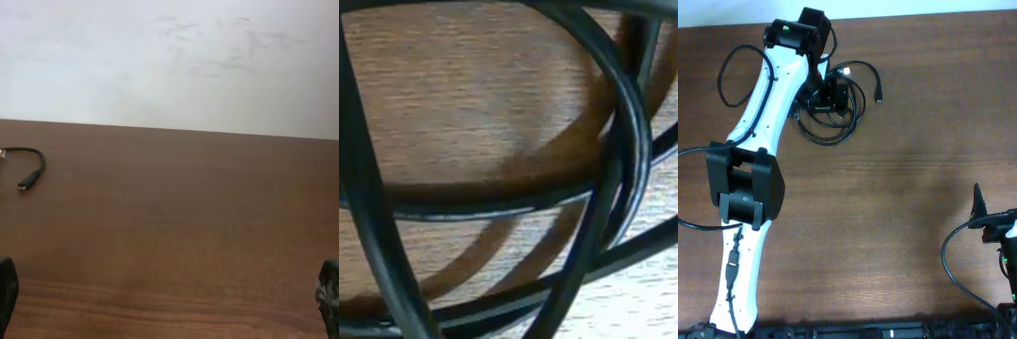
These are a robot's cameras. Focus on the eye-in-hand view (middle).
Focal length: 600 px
Q: What's the depth to point (500, 126)? In cm, please.
A: 15.8
Q: i need the depth for point (642, 156)
In cm, please.
A: 15.9
Q: Calculate the distance from point (388, 315) to point (479, 312). In cm, please.
A: 2.5
Q: Could you tell me how far apart point (545, 24) and point (534, 275) really are? In cm, please.
A: 6.9
Q: Can you tell how far point (545, 24) is from the camera? In cm, please.
A: 15.3
Q: Need depth of point (479, 312) from the camera. In cm, please.
A: 16.5
